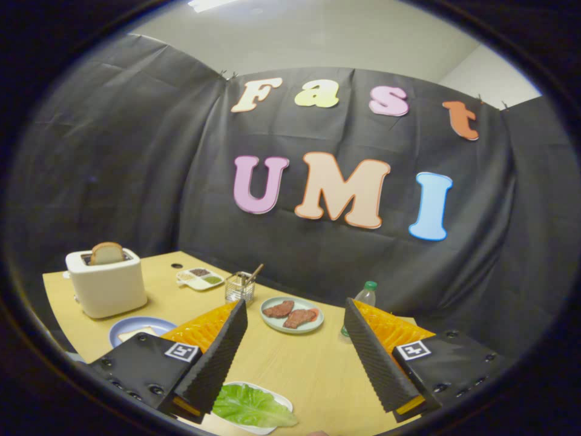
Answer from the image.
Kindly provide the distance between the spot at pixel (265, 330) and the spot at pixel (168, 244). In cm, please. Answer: Around 85.1 centimeters
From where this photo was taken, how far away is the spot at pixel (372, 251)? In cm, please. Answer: Around 72.8 centimeters
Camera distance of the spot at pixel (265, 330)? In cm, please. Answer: Around 46.8 centimeters
